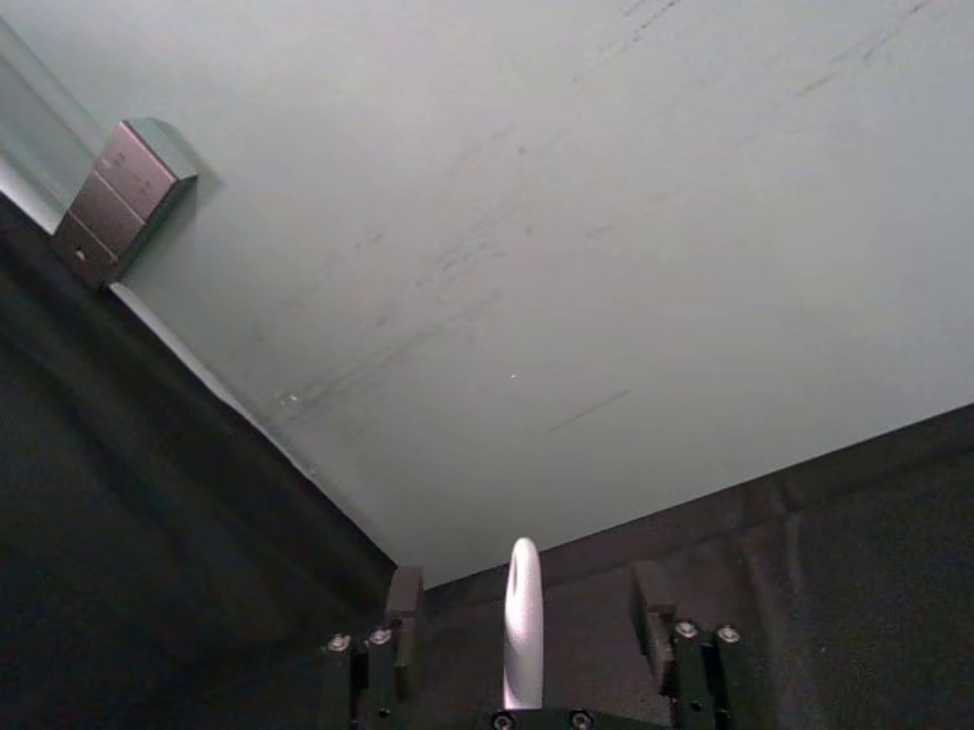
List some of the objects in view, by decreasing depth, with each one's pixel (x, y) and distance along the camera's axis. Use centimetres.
- black fabric curtain: [149, 531]; 86.0 cm
- gray metal block: [140, 172]; 72.1 cm
- black fabric curtain: [846, 577]; 28.9 cm

